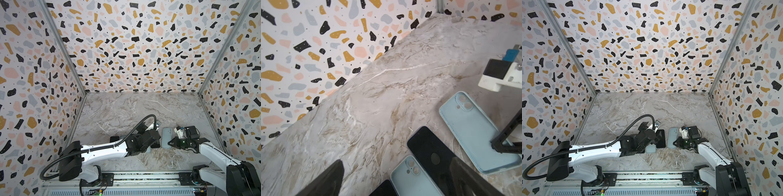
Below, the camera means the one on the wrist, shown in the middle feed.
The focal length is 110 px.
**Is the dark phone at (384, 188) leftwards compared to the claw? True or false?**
true

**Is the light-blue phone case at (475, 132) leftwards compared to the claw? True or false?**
false

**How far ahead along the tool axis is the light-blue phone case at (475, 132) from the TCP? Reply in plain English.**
The fingertips would come level with the light-blue phone case at (475, 132) after a forward move of 11.2 centimetres.

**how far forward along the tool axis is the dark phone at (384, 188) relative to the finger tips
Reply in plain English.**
Projected onto the approach axis, the distance from the fingertips to the dark phone at (384, 188) comes to 8.5 centimetres.

